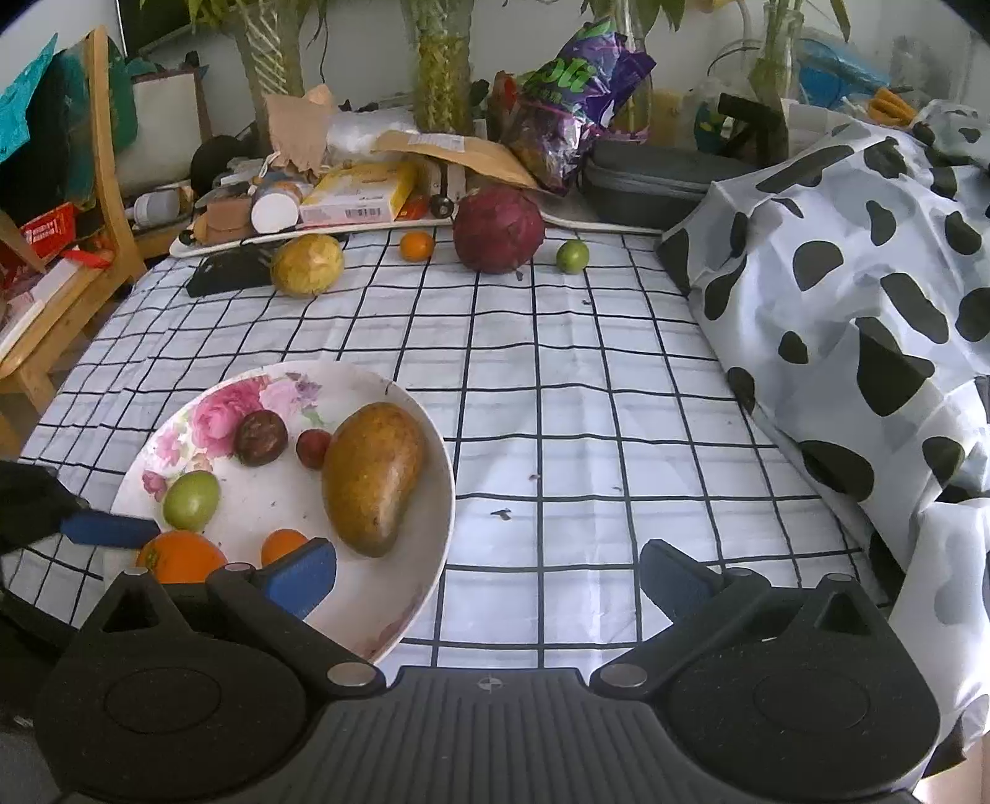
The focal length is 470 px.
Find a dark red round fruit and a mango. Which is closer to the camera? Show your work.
Dark red round fruit: pixel (499, 230), depth ~ 33.3 cm
Mango: pixel (374, 477), depth ~ 20.3 cm
Comparison: 20.3 < 33.3
Closer: mango
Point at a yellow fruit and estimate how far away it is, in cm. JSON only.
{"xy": [305, 265], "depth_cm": 33.6}
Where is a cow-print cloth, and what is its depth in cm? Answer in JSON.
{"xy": [866, 310], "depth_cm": 23.3}
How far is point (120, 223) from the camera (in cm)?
62.9
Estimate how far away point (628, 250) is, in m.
0.407
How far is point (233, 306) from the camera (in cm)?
37.1
